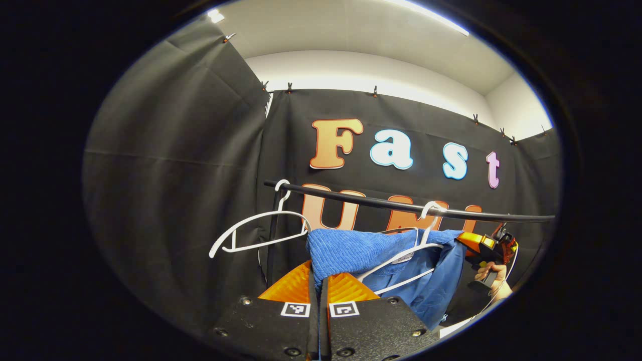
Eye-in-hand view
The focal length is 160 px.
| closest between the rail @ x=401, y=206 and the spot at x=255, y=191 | the rail @ x=401, y=206 |
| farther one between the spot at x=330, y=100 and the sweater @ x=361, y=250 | the spot at x=330, y=100 |
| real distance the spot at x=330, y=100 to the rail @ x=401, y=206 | 861mm |
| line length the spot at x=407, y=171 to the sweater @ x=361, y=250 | 727mm |
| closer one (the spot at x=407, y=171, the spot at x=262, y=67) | the spot at x=407, y=171 |
